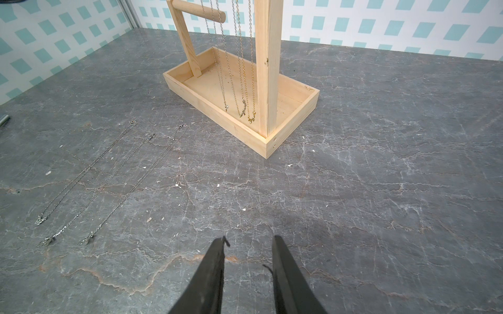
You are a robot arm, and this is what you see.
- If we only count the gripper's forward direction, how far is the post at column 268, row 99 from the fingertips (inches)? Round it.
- 7in
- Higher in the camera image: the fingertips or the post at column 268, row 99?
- the post at column 268, row 99
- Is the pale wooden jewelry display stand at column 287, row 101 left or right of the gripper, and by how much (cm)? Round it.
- 8cm right
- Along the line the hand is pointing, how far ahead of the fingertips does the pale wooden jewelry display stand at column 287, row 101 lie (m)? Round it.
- 0.31m
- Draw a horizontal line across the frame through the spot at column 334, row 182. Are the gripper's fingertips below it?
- yes
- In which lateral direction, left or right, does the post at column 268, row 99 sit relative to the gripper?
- right
